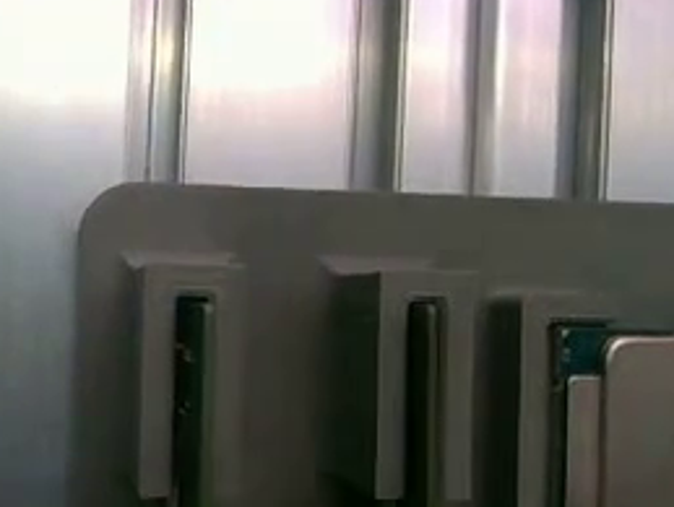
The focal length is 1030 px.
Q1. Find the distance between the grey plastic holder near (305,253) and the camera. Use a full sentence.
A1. From where the picture was taken, the grey plastic holder near (305,253) is about 18.1 centimetres away.

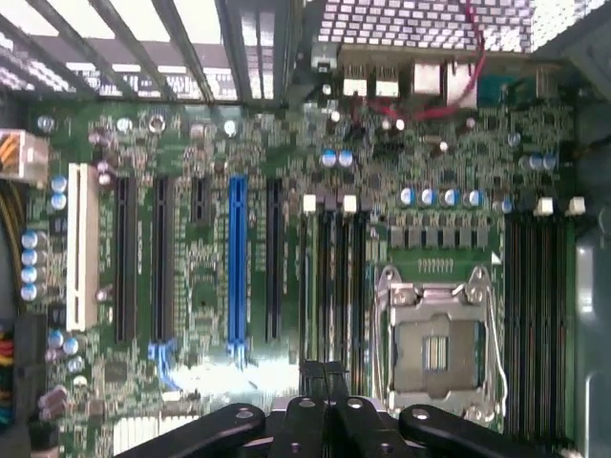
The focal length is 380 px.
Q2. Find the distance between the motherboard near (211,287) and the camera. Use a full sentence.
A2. From where the picture was taken, the motherboard near (211,287) is about 21.3 centimetres away.

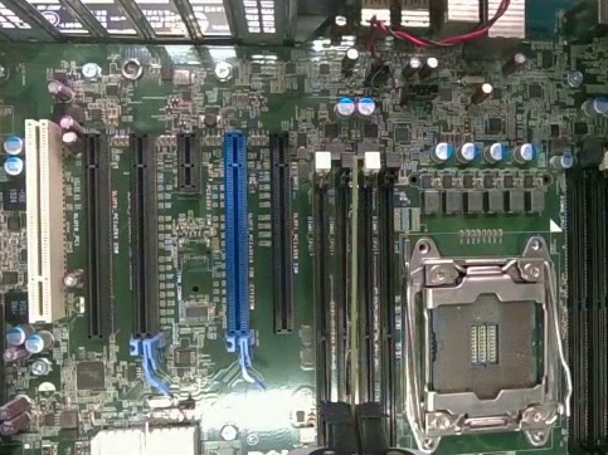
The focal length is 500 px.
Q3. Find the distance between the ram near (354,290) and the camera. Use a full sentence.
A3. From where the picture was taken, the ram near (354,290) is about 22.9 centimetres away.

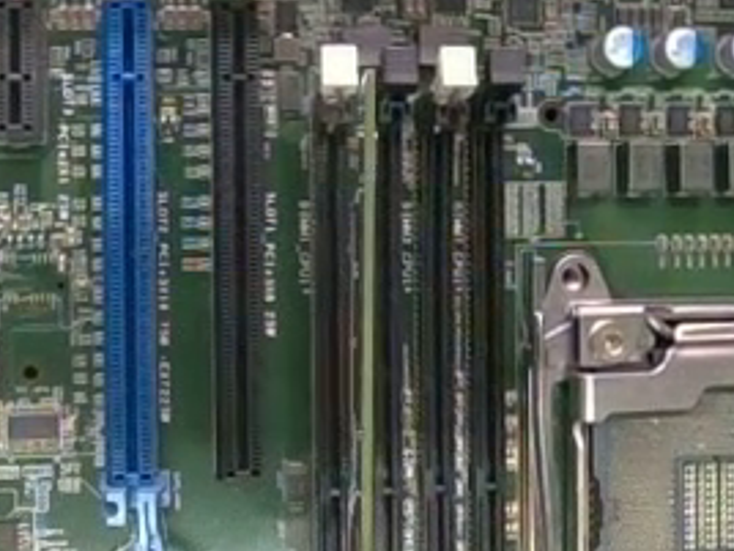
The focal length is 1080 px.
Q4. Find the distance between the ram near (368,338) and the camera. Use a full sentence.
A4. From where the picture was taken, the ram near (368,338) is about 20.9 centimetres away.

